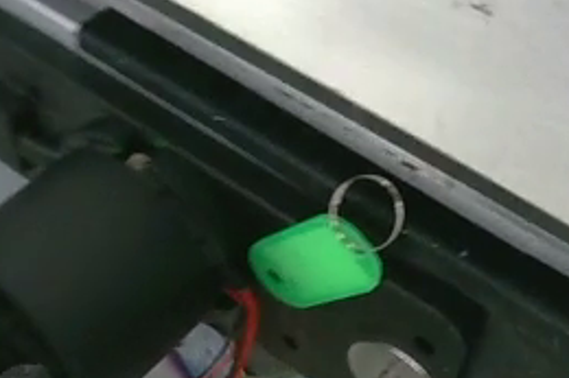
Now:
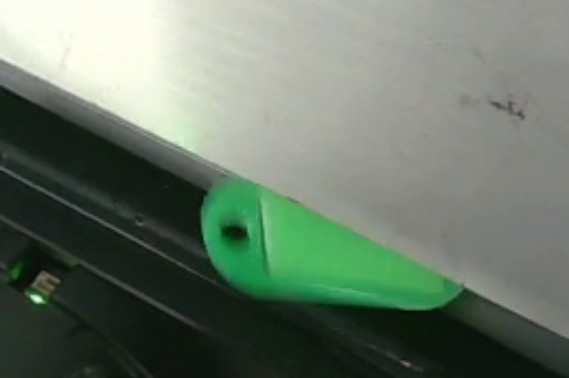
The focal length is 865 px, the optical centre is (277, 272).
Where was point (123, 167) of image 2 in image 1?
[213, 74]
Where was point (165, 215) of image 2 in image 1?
[241, 110]
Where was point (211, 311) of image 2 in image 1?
[266, 184]
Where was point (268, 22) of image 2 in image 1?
out of view
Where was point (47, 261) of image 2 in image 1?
[141, 144]
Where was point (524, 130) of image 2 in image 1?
[496, 27]
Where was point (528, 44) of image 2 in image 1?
out of view
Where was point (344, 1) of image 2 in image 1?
out of view
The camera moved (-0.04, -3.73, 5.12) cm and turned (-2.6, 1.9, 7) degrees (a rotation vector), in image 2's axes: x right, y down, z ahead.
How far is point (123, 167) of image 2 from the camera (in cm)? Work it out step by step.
In image 1: (213, 74)
Lens distortion: small
Corrected for the turn = (213, 74) rotated by (2.6, -1.9, -7) degrees = (157, 43)
Parallax in y = 43 − 167 = -124 px
Pixels from centre = 43 − 272 = -229 px
Depth = (focal length × move down − pixels from centre × move ahead) ÷ parallax = (865 × (-3.73) − (-229) × 5.12) ÷ (-124) = (-3226.45 − (-1172.48)) ÷ (-124) = -2053.97 ÷ (-124) = 16.6 cm
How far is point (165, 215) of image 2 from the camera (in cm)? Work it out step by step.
In image 1: (241, 110)
Lens distortion: small
Corrected for the turn = (241, 110) rotated by (2.6, -1.9, -7) degrees = (190, 76)
Parallax in y = 76 − 215 = -139 px
Pixels from centre = 76 − 272 = -196 px
Depth = (focal length × move down − pixels from centre × move ahead) ÷ parallax = (865 × (-3.73) − (-196) × 5.12) ÷ (-139) = (-3226.45 − (-1003.52)) ÷ (-139) = -2222.93 ÷ (-139) = 16.0 cm
